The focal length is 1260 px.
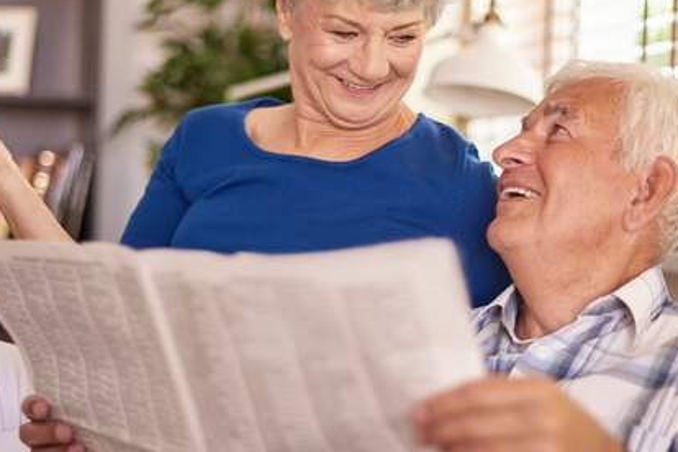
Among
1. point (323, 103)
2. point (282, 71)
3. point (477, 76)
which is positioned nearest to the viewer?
point (323, 103)

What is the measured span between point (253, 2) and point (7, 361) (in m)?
2.40

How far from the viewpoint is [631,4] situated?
9.55 feet

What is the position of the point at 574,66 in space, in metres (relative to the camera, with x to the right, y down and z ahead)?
(0.27, -0.18, 1.44)

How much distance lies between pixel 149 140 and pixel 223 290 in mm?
3139

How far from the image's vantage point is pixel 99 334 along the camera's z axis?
0.98m

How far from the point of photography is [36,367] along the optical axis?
1.12 meters

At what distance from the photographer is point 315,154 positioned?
170 centimetres

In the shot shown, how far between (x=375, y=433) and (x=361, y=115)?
0.91 meters

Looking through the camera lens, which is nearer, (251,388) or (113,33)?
(251,388)

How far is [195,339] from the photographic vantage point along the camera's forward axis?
2.80 feet

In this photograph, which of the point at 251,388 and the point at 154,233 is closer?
the point at 251,388

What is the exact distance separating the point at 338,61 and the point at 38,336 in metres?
0.69

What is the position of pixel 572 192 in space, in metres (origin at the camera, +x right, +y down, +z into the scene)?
(0.25, -0.04, 1.35)

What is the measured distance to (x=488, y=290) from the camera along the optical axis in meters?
1.62

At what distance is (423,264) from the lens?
72cm

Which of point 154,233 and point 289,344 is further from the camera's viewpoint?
point 154,233

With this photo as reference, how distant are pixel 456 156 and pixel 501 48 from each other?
811mm

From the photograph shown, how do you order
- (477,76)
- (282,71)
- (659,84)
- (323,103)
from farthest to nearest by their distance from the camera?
(282,71), (477,76), (323,103), (659,84)

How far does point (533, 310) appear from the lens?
4.49 ft

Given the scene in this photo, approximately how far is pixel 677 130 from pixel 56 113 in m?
2.99

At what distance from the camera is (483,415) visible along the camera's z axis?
2.33ft

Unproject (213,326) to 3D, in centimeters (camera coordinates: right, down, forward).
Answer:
(-8, 7, 83)
